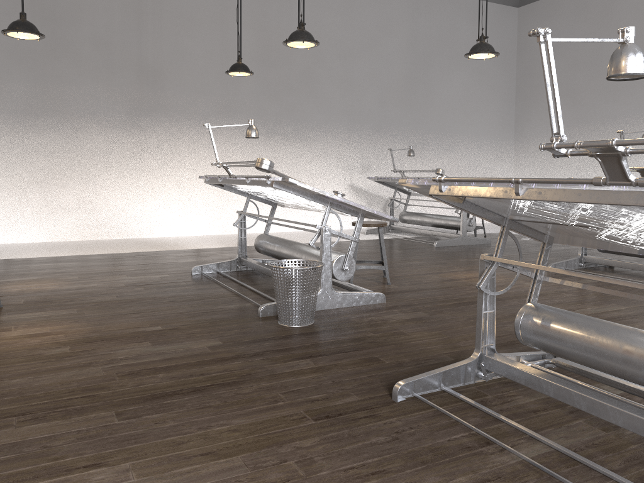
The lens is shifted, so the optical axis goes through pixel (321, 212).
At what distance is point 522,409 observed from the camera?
221 centimetres

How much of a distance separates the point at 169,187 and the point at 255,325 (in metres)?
5.31

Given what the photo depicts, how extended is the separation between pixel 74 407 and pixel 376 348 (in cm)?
149

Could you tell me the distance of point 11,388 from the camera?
93.9 inches

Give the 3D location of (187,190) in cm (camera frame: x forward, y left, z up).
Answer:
(841, 203, 33)

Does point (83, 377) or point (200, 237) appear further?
point (200, 237)

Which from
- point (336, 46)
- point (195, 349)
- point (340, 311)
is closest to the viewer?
point (195, 349)

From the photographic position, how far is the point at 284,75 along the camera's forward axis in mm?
9022

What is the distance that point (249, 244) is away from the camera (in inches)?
295

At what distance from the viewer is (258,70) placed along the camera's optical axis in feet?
28.9

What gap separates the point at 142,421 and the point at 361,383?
94 centimetres

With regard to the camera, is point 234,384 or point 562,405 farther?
point 234,384

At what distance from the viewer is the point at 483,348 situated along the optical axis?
98.5 inches

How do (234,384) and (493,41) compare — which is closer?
(234,384)

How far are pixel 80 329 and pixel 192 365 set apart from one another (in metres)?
1.00

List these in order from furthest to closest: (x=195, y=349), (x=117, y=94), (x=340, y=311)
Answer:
(x=117, y=94), (x=340, y=311), (x=195, y=349)

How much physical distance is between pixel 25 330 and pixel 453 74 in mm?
9127

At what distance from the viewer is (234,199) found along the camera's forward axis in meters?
8.77

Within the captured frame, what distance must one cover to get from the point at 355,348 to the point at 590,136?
336 inches

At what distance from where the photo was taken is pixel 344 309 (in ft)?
12.7

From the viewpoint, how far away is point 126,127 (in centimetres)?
795

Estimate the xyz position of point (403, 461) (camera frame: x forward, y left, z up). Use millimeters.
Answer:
(1799, -263, -806)

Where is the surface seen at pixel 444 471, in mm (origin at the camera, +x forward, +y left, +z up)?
(1740, -382, -811)
